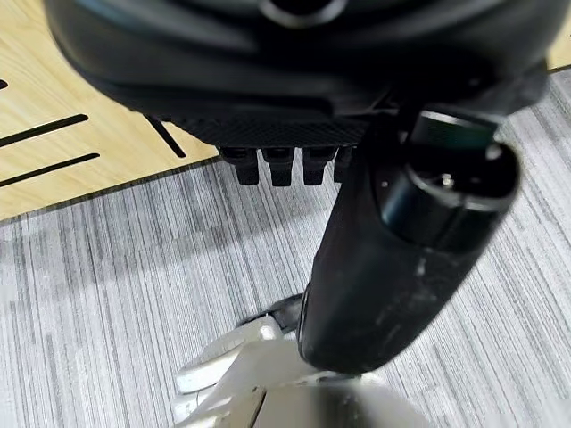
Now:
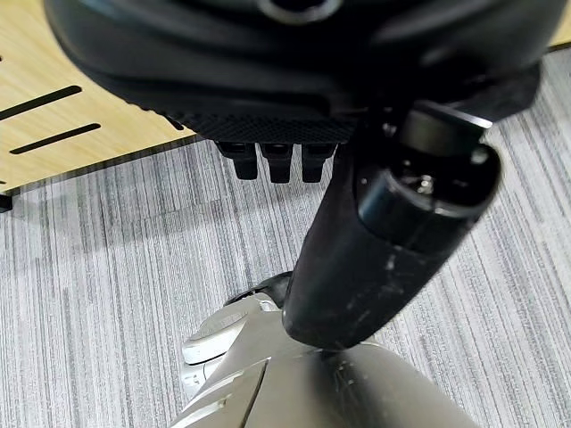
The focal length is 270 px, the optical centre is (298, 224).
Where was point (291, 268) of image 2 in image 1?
[300, 290]
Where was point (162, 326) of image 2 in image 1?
[166, 365]
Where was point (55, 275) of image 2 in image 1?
[35, 320]
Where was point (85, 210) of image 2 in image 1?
[68, 245]
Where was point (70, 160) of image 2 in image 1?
[57, 192]
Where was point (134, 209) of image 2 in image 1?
[126, 241]
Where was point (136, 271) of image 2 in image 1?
[132, 307]
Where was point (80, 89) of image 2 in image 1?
[86, 117]
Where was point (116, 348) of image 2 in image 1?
[113, 395]
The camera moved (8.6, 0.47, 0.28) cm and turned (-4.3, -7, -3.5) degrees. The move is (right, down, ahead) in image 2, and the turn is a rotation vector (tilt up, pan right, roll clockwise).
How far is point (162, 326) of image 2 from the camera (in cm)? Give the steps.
Same point in image 1: (166, 365)
Lens distortion: small
With the camera's turn undone = (166, 365) rotated by (4.3, 7, 3.5) degrees = (201, 327)
Disparity in x = 201 - 162 = 39 px
Pixels from centre = 201 - 298 = -97 px
Depth = (focal length × move right - pixels from centre × move ahead) / disparity = (270 × 8.6 - (-97) × 0.28) / 39 = (2322 - (-27.16)) / 39 = 2349.16 / 39 = 60.2 cm
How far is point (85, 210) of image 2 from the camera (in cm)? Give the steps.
Same point in image 1: (68, 245)
Lens distortion: small
With the camera's turn undone = (68, 245) rotated by (4.3, 7, 3.5) degrees = (120, 212)
Disparity in x = 120 - 85 = 35 px
Pixels from centre = 120 - 298 = -178 px
Depth = (focal length × move right - pixels from centre × move ahead) / disparity = (270 × 8.6 - (-178) × 0.28) / 35 = (2322 - (-49.84)) / 35 = 2371.84 / 35 = 67.8 cm
